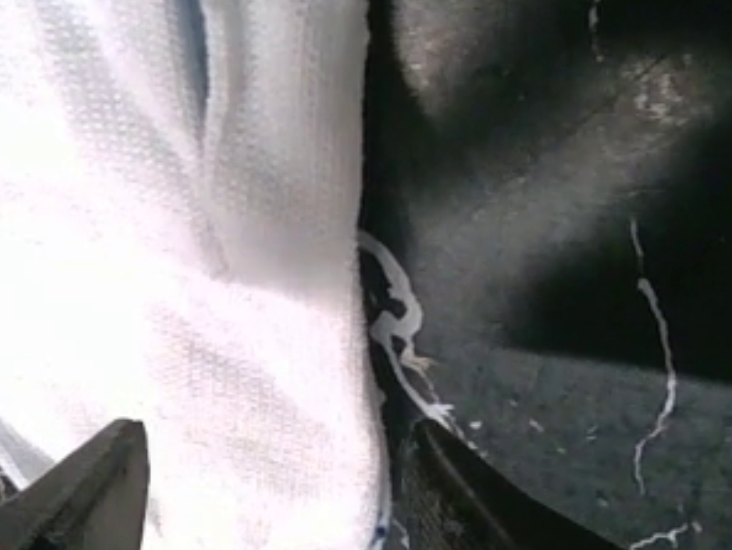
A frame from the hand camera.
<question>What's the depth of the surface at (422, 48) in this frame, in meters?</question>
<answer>Around 0.131 m</answer>
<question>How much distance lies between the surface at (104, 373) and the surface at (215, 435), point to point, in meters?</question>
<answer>Around 0.029 m</answer>
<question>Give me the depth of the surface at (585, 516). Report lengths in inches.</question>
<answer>Around 6.8 in</answer>
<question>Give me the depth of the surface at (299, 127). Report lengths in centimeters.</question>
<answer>Around 13.5 cm</answer>
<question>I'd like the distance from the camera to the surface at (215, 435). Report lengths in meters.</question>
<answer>Around 0.191 m</answer>
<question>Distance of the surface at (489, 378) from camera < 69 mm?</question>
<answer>No</answer>
